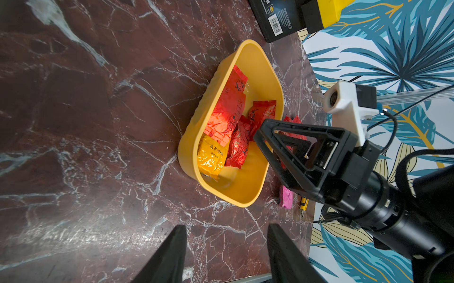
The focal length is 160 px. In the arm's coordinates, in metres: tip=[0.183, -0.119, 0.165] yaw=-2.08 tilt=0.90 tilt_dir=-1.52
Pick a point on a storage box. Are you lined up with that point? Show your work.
Storage box: at (189, 157)
Where the gripper would land, going straight down: (136, 180)
Error right in the picture: about 0.041 m
Error up in the picture: about 0.029 m
Picture right, in the arm's axes = (cos(yaw), sin(yaw)) = (cos(-2.08), sin(-2.08)) = (-0.487, -0.873)
Picture up, in the arm's axes = (-sin(yaw), cos(yaw)) = (0.873, -0.487)
Move = error right * picture right + error up * picture up = 0.041 * (-0.487, -0.873) + 0.029 * (0.873, -0.487) = (0.005, -0.050) m
New position = tip + move = (0.183, -0.119) + (0.005, -0.050) = (0.188, -0.169) m
Length of the move = sqrt(0.005^2 + (-0.050)^2) = 0.050 m
Lined up (within 0.02 m)? 0.050 >= 0.02, so no
